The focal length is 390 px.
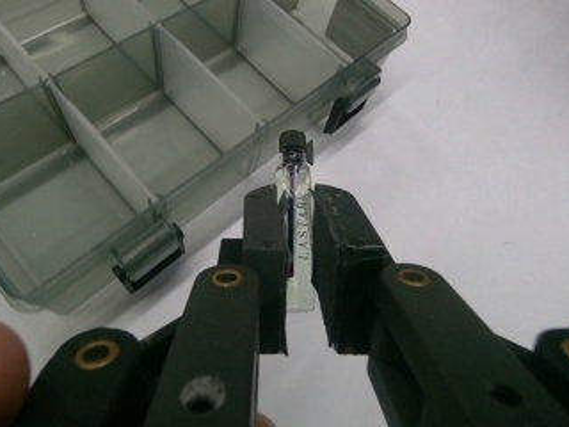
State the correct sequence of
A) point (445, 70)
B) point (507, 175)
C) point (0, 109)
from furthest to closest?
1. point (445, 70)
2. point (507, 175)
3. point (0, 109)

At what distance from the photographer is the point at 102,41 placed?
19.2 centimetres

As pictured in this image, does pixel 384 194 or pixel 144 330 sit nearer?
pixel 144 330

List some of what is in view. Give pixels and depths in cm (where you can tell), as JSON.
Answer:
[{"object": "slim clear vial", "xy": [297, 228]}, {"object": "open smoky-grey compartment box", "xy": [57, 178], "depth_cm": 16.0}]

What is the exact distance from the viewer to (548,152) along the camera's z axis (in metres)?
0.23

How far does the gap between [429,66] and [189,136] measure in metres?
0.15

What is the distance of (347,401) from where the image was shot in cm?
15.4

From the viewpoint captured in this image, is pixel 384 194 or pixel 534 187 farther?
pixel 534 187

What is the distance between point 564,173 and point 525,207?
0.04 meters

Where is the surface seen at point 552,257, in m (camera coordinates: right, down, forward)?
(0.133, 0.022, 0.202)

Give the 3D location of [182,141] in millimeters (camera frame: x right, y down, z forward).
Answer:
(-49, -34, 180)

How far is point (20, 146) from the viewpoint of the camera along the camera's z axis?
0.478ft

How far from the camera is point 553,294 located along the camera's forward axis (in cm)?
19.4

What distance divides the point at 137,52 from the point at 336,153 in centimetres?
10.4

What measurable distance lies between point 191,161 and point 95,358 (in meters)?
0.13

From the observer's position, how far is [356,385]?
0.16 m

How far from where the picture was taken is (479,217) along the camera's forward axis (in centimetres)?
20.2

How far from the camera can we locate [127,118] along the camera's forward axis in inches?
7.01
